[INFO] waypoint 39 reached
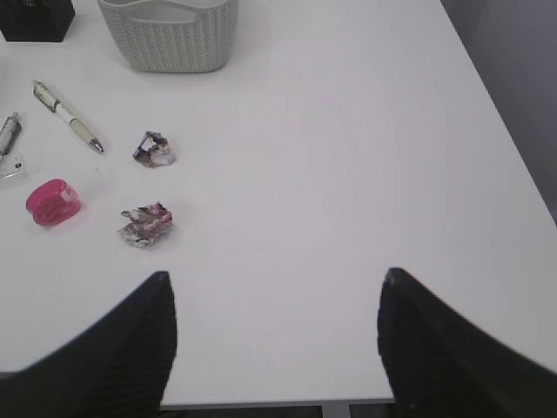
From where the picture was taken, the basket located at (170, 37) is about four hundred seventy-three millimetres away.
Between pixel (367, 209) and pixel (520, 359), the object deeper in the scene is pixel (367, 209).
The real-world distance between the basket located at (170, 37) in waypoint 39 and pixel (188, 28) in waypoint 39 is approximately twenty-four millimetres.
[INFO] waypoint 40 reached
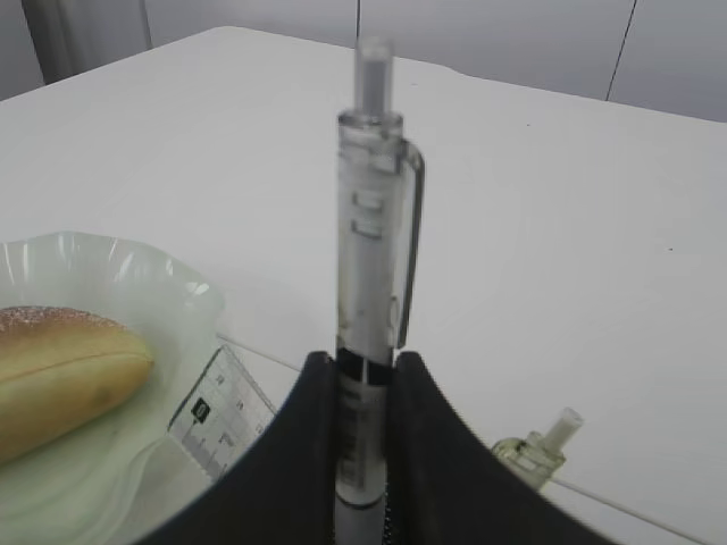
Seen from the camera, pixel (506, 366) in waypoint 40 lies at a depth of three hundred forty-three millimetres.
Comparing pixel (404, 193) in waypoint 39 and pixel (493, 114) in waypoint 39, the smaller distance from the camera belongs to pixel (404, 193) in waypoint 39.
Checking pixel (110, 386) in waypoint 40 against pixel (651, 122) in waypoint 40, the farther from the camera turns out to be pixel (651, 122) in waypoint 40.
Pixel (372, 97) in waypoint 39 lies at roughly five hundred thirteen millimetres from the camera.
